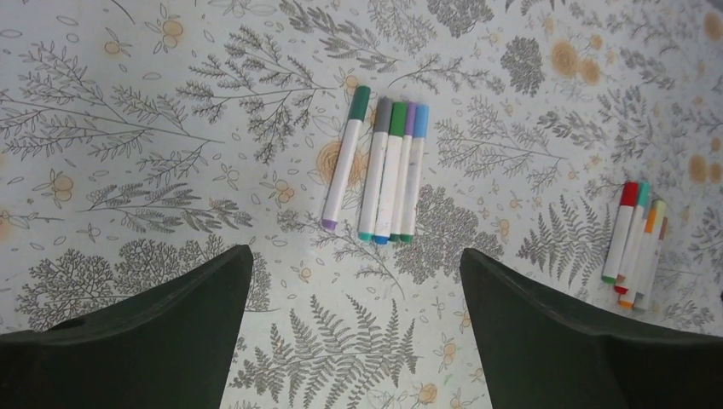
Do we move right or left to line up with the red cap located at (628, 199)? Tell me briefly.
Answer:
For the red cap located at (628, 199), it's right.
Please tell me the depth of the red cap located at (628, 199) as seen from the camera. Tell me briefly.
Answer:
It's roughly 42.5 cm from the lens.
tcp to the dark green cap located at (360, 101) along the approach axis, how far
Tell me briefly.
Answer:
18.3 cm more.
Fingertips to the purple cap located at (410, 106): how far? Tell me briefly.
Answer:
Roughly 20.8 cm.
